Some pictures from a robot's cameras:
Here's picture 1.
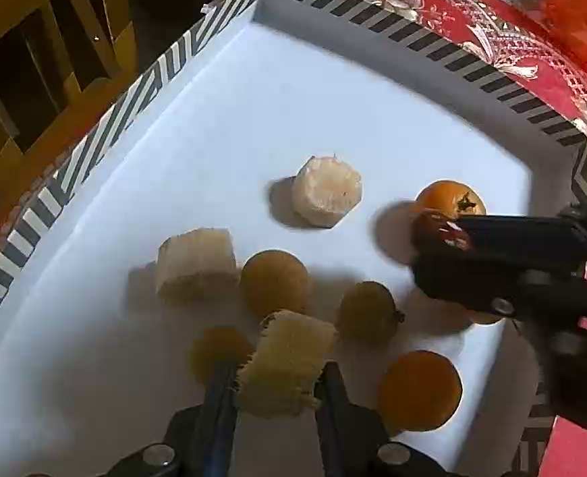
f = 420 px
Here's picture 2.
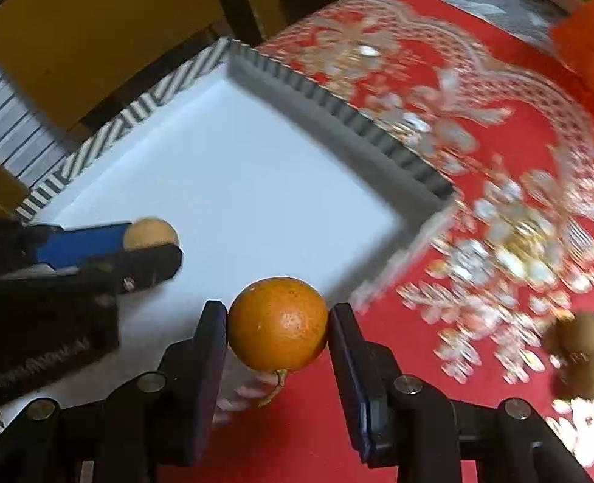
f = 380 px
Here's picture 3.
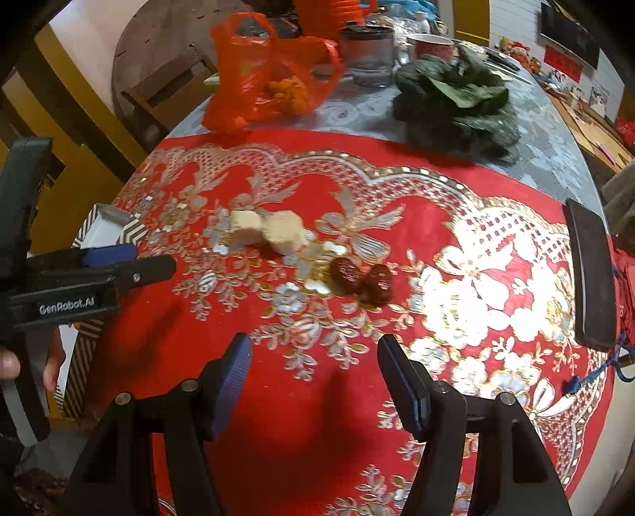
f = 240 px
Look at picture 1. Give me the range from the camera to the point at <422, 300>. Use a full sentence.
The z-distance from the camera to the point at <422, 300> is 18.0 centimetres.
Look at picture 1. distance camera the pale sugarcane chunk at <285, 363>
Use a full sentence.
The distance between the camera and the pale sugarcane chunk at <285, 363> comes out to 10.2 centimetres.
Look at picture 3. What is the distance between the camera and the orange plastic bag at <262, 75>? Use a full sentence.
By my estimate, the orange plastic bag at <262, 75> is 20.4 centimetres from the camera.
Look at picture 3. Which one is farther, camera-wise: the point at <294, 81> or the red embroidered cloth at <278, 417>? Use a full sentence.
From the camera's viewpoint, the farther of the point at <294, 81> and the red embroidered cloth at <278, 417> is the point at <294, 81>.
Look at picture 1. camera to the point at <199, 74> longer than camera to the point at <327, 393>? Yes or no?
Yes
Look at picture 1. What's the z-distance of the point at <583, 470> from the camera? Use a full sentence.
The depth of the point at <583, 470> is 15.9 centimetres.
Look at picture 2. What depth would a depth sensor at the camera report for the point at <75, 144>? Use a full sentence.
The scene depth at the point at <75, 144> is 64.8 centimetres.
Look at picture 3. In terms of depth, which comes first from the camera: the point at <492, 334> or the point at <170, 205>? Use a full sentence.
Looking at the point at <492, 334> and the point at <170, 205>, what sits nearer the lens is the point at <492, 334>.
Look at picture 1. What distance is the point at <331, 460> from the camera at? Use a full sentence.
The distance between the camera and the point at <331, 460> comes out to 7.9 centimetres.
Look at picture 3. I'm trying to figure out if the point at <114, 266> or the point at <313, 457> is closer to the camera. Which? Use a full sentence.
Weighing the point at <114, 266> against the point at <313, 457> for camera distance, the nearer is the point at <114, 266>.
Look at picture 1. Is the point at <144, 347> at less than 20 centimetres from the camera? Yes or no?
Yes
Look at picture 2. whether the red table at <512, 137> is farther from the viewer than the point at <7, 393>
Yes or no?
Yes
